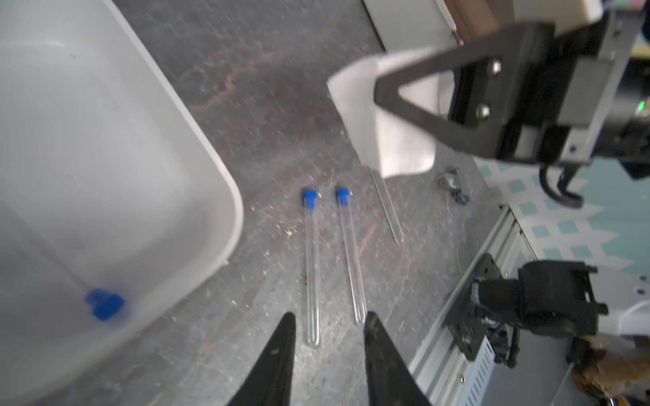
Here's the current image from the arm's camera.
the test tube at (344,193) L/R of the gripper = right
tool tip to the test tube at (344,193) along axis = 0.207 metres
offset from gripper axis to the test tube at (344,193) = right: 0.022 metres and down: 0.043 metres
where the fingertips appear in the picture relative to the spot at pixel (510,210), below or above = below
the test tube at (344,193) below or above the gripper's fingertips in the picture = above
